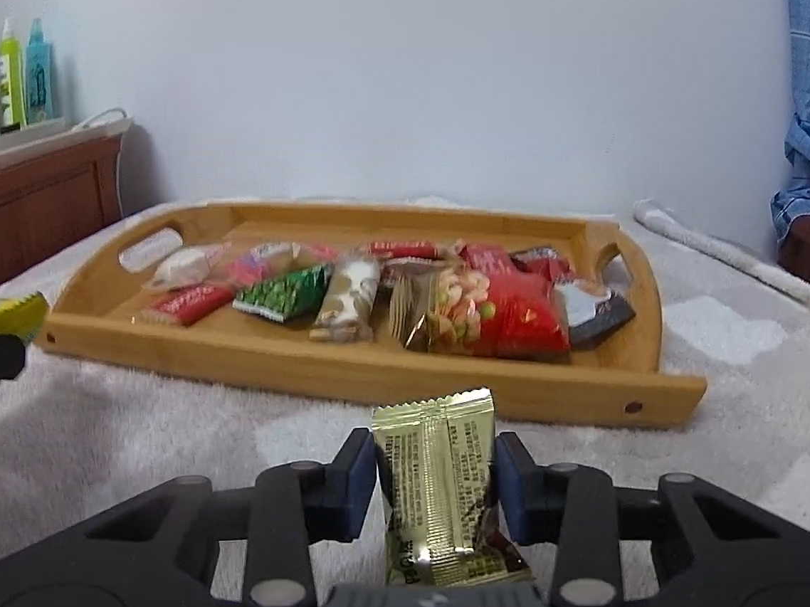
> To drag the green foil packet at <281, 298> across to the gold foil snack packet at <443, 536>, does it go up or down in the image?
down
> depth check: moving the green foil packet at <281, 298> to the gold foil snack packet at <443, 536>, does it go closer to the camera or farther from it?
closer
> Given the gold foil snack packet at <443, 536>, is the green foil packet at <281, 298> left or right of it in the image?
left
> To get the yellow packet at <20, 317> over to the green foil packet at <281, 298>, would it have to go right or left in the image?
right
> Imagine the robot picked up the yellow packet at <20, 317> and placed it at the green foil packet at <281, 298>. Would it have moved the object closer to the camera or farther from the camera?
farther
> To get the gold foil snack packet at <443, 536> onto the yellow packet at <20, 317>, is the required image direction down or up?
up
